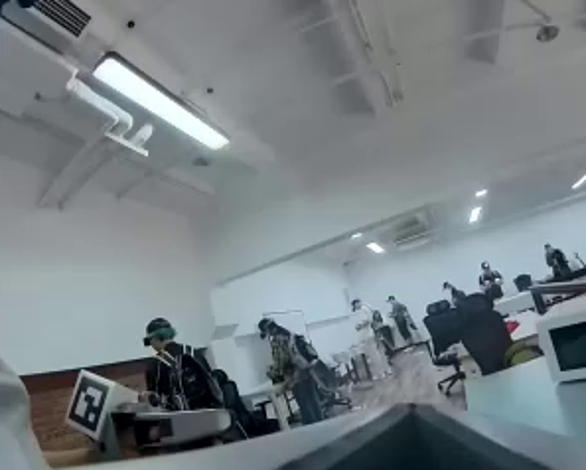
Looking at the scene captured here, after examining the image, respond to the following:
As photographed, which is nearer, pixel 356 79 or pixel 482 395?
pixel 482 395

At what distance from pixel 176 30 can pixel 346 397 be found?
4.884 metres

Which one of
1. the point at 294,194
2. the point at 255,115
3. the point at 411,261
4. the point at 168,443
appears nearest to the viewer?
the point at 168,443

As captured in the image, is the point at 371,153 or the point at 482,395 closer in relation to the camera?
the point at 482,395

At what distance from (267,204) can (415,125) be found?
1.857 metres

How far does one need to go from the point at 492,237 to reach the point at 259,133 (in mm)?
4931

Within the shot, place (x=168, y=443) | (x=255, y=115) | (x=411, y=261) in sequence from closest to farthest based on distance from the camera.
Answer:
(x=168, y=443) → (x=255, y=115) → (x=411, y=261)

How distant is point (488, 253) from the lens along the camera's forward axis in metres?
5.166

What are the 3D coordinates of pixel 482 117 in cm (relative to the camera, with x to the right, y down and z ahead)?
(186.9, -130.1, 257.9)

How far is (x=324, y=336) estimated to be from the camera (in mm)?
5637

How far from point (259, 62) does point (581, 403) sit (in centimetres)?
297.5

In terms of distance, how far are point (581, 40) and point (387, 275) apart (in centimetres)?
536.9

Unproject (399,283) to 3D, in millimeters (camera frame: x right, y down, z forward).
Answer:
(2161, 1023, 5922)

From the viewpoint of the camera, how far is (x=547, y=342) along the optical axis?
71.3 cm

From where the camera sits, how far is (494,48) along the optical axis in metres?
2.361

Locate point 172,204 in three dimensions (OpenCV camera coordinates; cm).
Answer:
(-144.2, -36.0, 378.0)

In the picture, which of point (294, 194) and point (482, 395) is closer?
point (482, 395)

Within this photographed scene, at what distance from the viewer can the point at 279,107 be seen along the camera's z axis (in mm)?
2870

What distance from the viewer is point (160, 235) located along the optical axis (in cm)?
354.9

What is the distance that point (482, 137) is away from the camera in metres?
2.545

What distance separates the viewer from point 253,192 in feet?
12.097

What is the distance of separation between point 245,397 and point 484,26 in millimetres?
4686

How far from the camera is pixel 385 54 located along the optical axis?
7.855 feet
